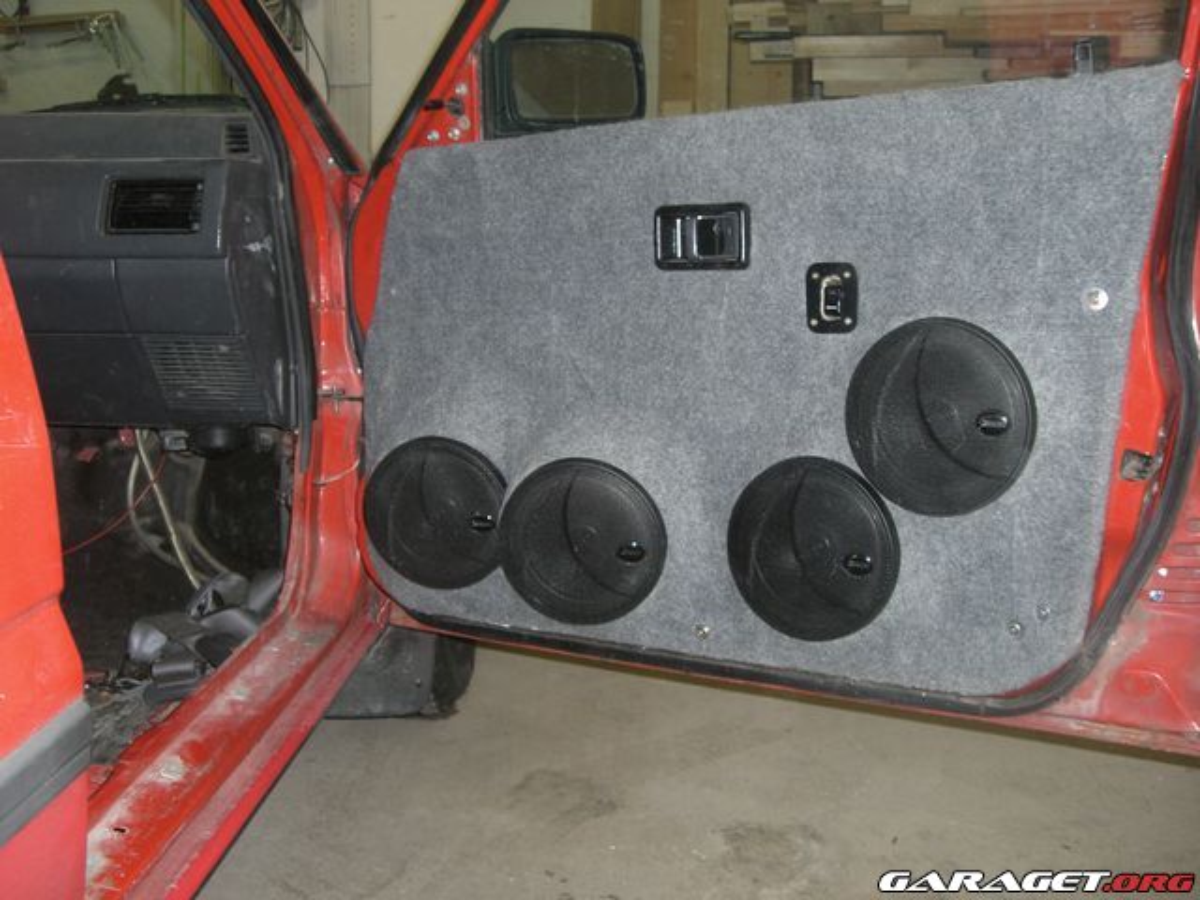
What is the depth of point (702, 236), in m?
1.321
